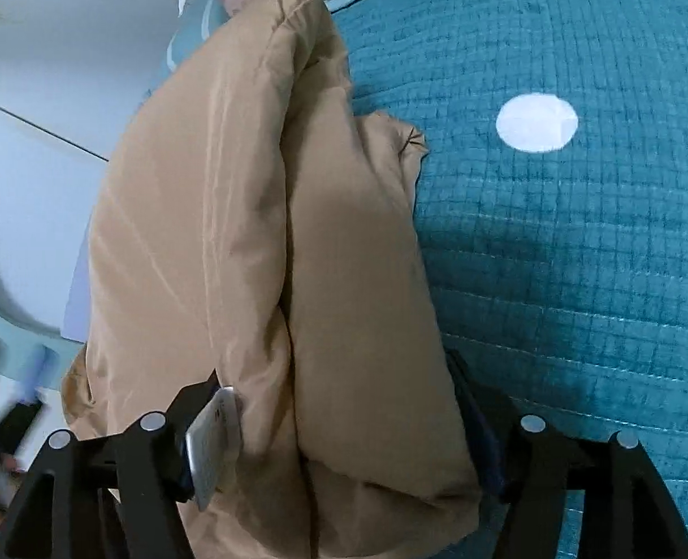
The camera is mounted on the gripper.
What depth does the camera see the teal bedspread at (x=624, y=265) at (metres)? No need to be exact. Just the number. 0.09
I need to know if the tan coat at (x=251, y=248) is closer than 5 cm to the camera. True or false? false
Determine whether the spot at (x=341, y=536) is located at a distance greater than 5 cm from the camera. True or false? true
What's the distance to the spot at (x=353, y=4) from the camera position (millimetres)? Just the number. 246
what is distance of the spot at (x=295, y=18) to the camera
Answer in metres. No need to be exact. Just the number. 0.10
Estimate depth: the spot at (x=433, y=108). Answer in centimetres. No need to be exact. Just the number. 17
